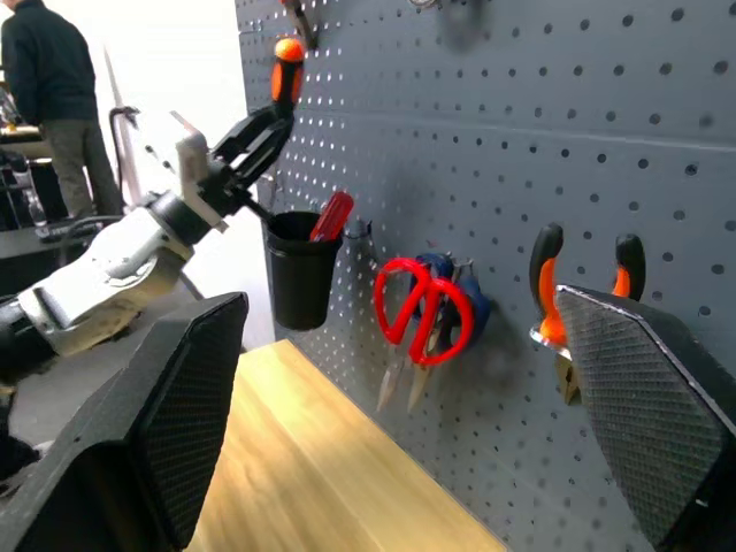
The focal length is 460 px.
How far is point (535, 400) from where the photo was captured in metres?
0.375

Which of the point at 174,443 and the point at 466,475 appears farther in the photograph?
the point at 466,475

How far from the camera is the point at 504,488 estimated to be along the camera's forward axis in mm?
449

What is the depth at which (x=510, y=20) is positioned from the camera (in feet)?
0.998

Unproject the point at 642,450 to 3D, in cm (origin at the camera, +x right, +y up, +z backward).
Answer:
(4.7, -2.9, -7.5)

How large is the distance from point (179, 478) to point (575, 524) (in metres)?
0.417

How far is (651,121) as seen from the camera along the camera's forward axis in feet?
0.827

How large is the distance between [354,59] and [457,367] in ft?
1.077

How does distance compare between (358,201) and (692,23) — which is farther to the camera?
(358,201)

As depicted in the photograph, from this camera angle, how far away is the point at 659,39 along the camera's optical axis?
0.239 metres

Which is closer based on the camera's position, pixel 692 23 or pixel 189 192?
pixel 692 23

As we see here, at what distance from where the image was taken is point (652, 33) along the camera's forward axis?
0.791 feet

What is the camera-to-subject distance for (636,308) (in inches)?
3.16

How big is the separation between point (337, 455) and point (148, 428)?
53.9 cm

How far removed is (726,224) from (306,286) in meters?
0.350

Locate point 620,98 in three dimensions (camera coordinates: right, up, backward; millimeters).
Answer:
(151, 104, -261)

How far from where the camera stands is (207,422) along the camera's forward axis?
0.256ft

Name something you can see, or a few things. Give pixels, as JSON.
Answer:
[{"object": "person", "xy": [52, 93]}]
